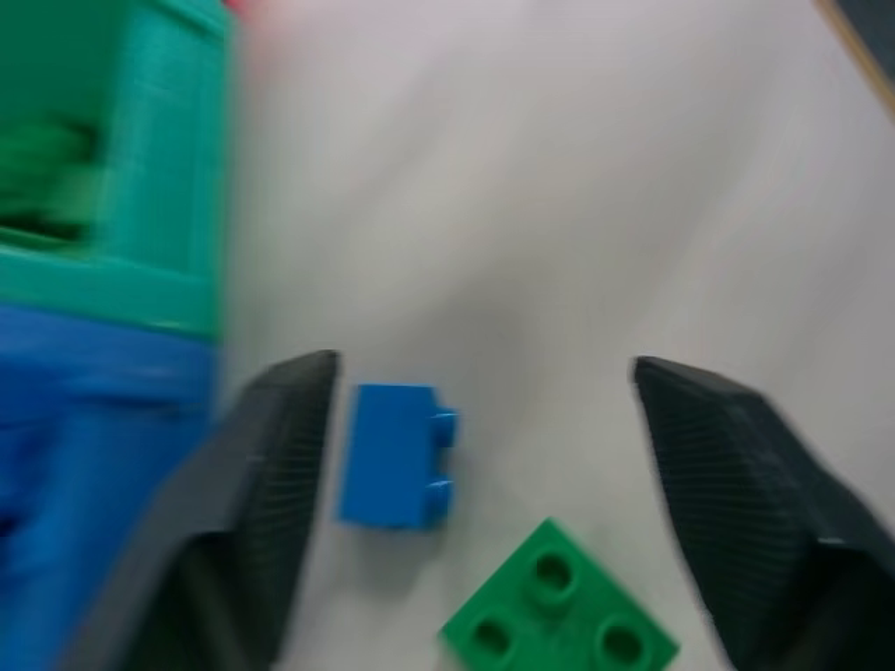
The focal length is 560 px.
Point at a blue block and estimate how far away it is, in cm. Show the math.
Position in the image: (396, 488)
Edges: (394, 527), (403, 386)
Size in pixels = sqrt((403 - 394)^2 + (527 - 386)^2) = 141 px
Physical size: about 3.2 cm
Distance from the camera = focal length * physical size / size in pixels = 560 * 3.2 / 141 = 12.7 cm
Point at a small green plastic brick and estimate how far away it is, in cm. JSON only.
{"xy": [551, 611], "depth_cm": 10.5}
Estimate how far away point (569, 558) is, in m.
0.108
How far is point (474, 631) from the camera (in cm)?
10.6
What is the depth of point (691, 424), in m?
0.081
